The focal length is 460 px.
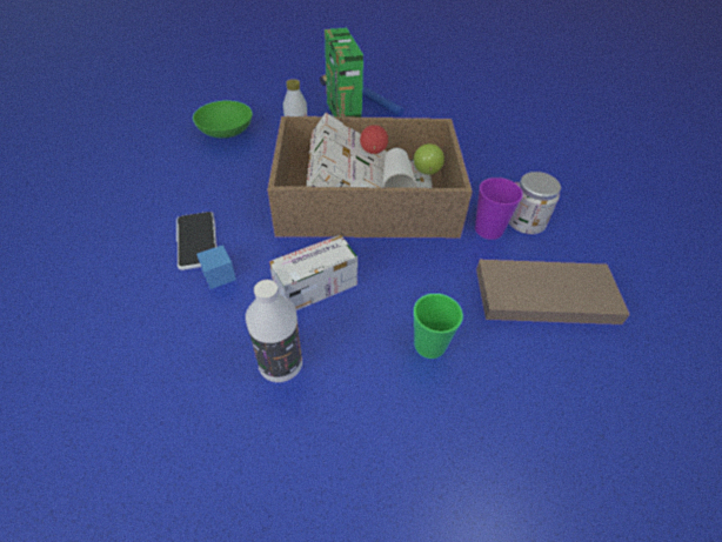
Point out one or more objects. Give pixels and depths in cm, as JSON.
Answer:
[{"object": "bottle", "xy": [274, 333], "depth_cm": 62.6}, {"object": "bowl", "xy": [222, 119], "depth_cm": 121.6}, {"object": "box", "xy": [343, 73], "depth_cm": 108.3}]

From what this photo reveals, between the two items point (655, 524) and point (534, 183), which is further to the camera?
point (534, 183)

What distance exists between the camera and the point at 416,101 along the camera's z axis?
4.334 ft

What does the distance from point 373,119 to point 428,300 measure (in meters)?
0.486

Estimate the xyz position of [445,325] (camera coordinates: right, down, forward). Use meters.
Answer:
(0.139, 0.089, 0.760)

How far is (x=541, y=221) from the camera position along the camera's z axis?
93.1 centimetres

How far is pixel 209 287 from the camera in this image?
0.842 metres

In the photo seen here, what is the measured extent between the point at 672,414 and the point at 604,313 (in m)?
0.179

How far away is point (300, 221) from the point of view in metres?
0.909

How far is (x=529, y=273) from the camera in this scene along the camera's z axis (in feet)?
2.777

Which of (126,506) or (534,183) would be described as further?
(534,183)

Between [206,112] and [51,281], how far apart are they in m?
0.580

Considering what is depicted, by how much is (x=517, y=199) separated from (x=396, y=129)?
0.320 metres

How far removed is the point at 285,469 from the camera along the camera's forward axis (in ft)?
2.085

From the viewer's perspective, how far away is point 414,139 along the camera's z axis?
1059 millimetres

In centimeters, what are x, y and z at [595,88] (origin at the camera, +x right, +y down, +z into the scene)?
(71.9, -55.8, 140.2)

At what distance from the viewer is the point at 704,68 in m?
1.517

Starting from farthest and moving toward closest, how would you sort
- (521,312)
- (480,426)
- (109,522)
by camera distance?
(521,312) → (480,426) → (109,522)
